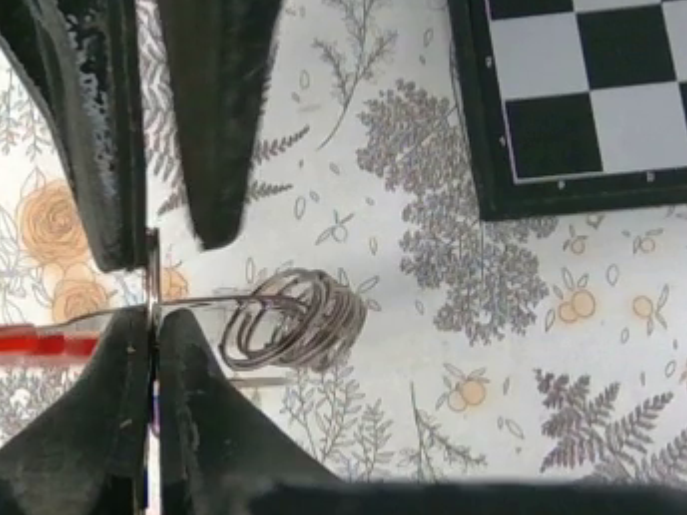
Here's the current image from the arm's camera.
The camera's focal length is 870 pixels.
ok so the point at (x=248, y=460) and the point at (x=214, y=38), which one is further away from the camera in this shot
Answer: The point at (x=214, y=38).
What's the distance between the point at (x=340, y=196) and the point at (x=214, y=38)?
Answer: About 26.5 cm.
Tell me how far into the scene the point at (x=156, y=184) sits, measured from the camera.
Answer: About 38.3 cm.
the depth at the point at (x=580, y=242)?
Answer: About 39.7 cm.
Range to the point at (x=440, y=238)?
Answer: About 39.1 cm.
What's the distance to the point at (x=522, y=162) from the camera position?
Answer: About 37.9 cm.
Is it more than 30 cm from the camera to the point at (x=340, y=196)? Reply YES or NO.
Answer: YES.
